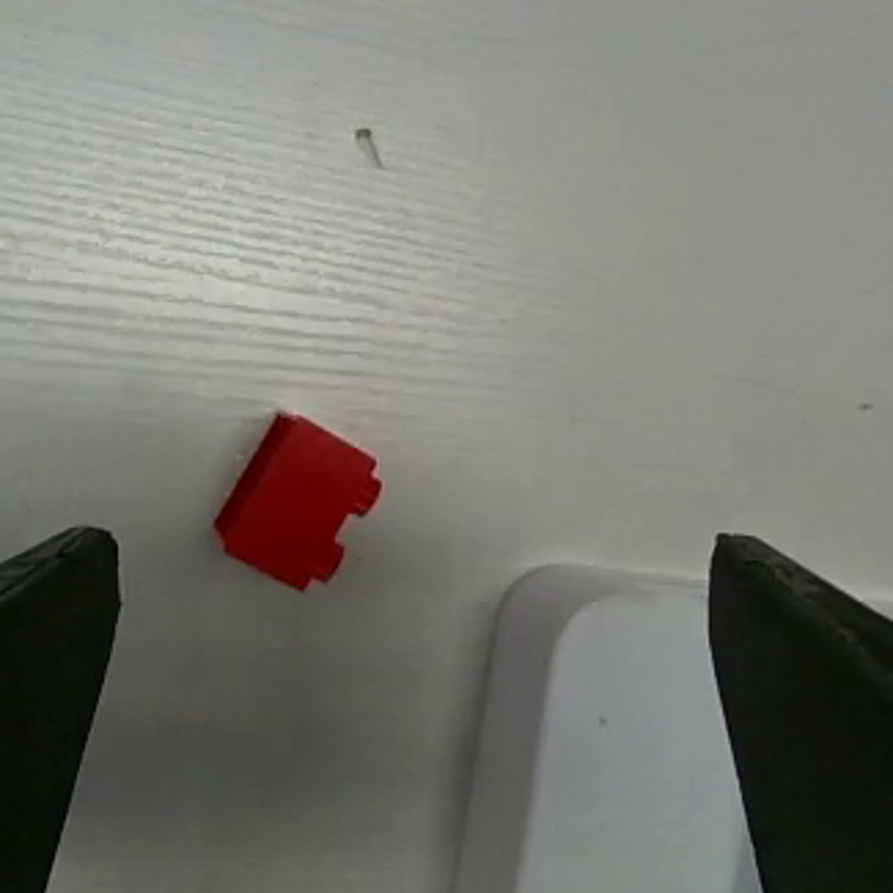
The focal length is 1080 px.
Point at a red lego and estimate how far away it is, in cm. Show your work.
Pixel: (306, 482)
Opposite edges: (261, 569), (336, 438)
Apparent span = √((336 - 261)² + (569 - 438)²) = 151 px
Actual span ≈ 3.1 cm
Depth = focal length × actual span / apparent span = 1080 × 3.1 / 151 = 22.2 cm
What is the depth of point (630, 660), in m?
0.272
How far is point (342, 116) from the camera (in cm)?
24.8
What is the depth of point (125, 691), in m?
0.242
